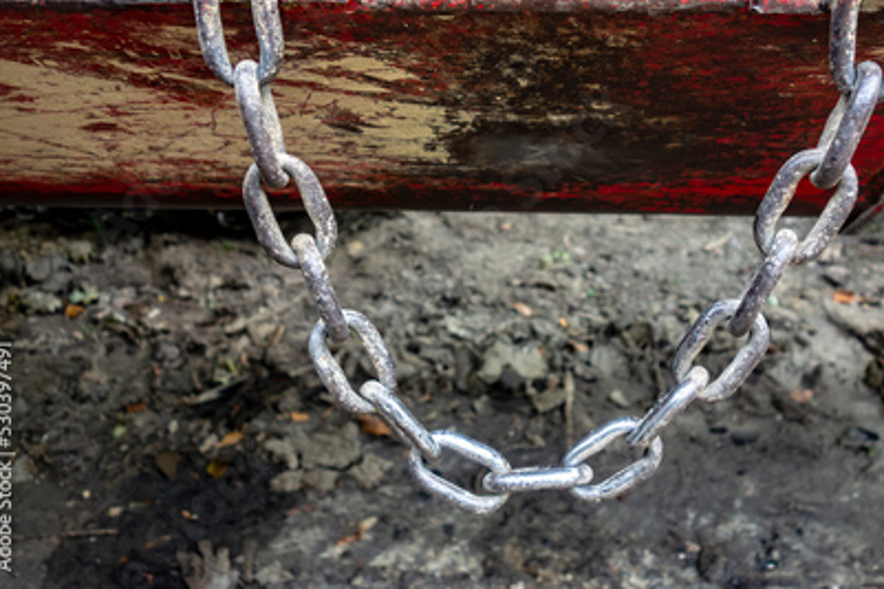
- depth at the metal chain at <688, 349> (millimeters): 540
